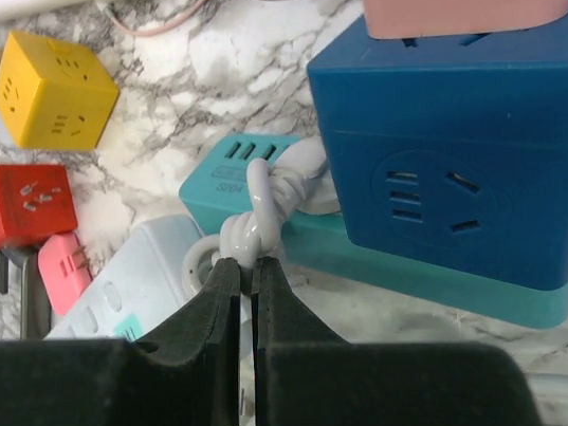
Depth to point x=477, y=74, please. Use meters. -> 0.076 meters from the camera.
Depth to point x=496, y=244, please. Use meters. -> 0.099 meters from the camera.
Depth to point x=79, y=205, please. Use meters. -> 0.354 meters from the camera.
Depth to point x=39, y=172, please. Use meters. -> 0.343 meters from the camera.
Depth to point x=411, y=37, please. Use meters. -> 0.093 meters from the camera.
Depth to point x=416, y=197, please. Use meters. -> 0.104 meters from the camera.
